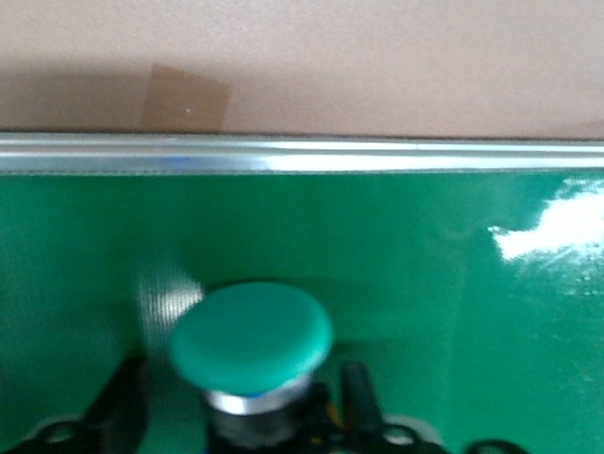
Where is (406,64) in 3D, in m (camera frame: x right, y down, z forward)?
(0.040, -0.062, 0.194)

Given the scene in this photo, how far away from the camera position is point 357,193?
0.475 ft

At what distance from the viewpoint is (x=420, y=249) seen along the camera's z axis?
0.516 feet

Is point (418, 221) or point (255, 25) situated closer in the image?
point (418, 221)

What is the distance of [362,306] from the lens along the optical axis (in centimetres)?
15.9

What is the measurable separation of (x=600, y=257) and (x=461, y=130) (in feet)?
0.230

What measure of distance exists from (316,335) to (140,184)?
6.1cm

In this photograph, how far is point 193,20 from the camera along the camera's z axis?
0.174m

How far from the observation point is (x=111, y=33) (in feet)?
0.560

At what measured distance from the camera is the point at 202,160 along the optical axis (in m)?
0.127

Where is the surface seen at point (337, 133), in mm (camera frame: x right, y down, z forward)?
(14, -37, 200)

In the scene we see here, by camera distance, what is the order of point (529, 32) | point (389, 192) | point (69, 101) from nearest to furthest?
1. point (389, 192)
2. point (69, 101)
3. point (529, 32)

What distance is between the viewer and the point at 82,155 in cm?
12.1

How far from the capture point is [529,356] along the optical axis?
183mm

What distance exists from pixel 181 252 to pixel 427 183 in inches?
2.87

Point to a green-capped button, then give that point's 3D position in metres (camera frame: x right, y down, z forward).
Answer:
[251, 339], at (-0.013, 0.029, 0.133)

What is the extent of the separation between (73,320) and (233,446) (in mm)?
57

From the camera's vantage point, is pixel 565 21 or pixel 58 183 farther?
pixel 565 21
